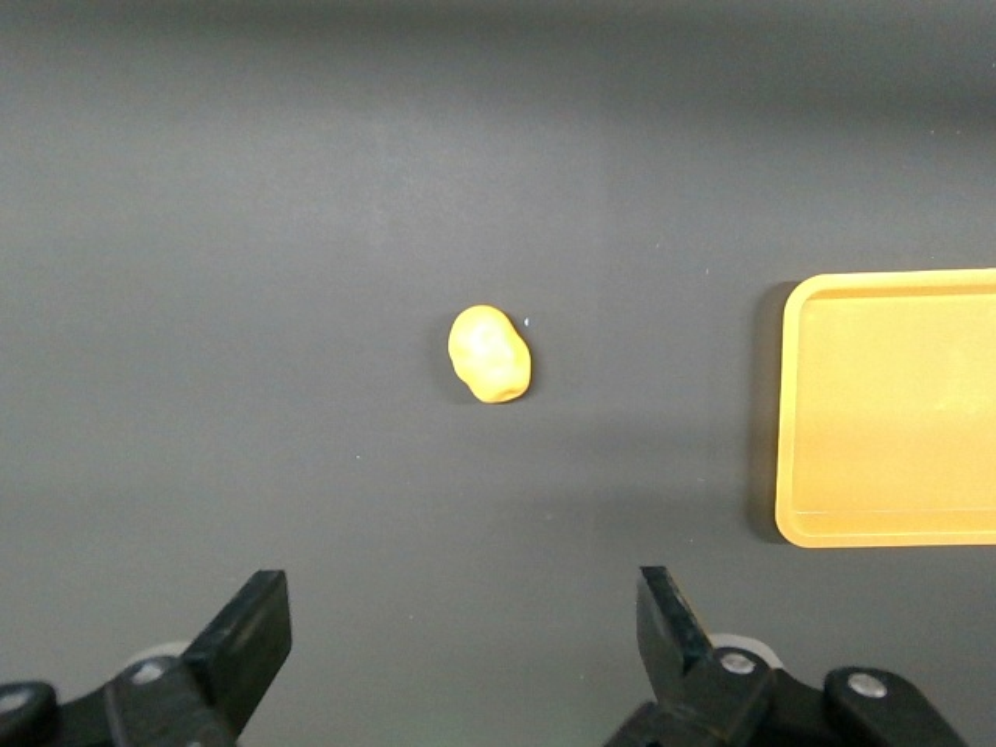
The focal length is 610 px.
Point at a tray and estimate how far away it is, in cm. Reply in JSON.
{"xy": [887, 420], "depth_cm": 58.6}
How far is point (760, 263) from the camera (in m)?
0.571
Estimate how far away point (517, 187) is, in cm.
56.9
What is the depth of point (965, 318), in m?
0.567
